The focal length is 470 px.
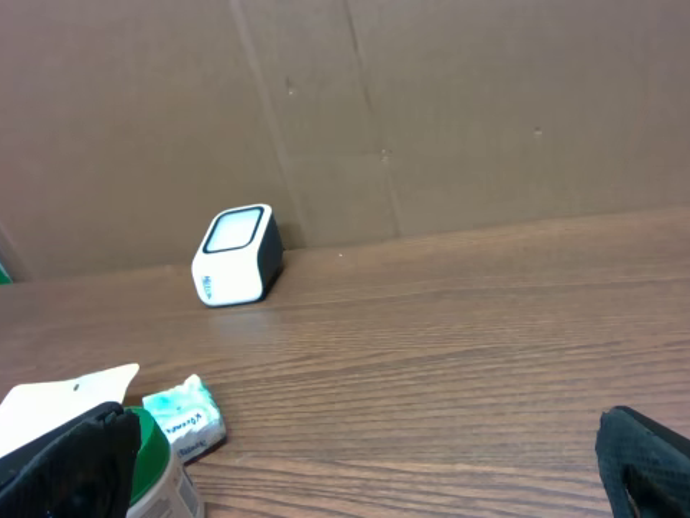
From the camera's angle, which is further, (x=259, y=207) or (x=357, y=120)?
(x=259, y=207)

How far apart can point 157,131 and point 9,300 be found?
42.6cm

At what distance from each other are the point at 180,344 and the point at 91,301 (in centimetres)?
28.7

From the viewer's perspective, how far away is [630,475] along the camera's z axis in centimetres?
8.0

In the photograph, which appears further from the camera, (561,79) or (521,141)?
(521,141)

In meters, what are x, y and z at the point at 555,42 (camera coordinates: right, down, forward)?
(0.231, -0.237, 0.492)

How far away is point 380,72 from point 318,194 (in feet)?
0.622

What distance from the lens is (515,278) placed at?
0.481m

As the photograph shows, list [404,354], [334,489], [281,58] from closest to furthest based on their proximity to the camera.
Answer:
[334,489], [404,354], [281,58]

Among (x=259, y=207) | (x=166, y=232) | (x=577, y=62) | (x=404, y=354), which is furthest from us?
(x=166, y=232)

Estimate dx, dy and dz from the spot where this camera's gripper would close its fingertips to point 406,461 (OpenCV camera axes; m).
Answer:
(0.035, 0.103, 0.219)

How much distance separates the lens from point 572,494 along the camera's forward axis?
0.851 feet

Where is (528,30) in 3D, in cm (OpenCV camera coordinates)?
(20.2, -25.0, 49.5)

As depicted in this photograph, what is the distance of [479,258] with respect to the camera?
1.777 ft

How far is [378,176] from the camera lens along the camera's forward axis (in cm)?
62.9

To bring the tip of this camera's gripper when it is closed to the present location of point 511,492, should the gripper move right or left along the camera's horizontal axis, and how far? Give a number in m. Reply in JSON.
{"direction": "right", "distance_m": 0.093}

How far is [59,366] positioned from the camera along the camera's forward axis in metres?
0.571

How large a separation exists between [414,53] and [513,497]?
47.1cm

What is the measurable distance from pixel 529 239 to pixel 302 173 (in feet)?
1.047

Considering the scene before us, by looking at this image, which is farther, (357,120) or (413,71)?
(357,120)

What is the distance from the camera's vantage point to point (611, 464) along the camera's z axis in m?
0.087

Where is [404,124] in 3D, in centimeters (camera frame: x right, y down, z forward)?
(7.6, -17.0, 58.6)

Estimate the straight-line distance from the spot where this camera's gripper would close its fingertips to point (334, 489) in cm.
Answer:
24.5

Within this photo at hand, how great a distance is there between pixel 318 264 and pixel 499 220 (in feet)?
0.821

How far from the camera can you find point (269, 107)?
63.2cm

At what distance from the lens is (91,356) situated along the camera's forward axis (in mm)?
577

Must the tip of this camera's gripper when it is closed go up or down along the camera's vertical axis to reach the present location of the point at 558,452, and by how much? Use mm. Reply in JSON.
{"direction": "down", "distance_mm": 88}
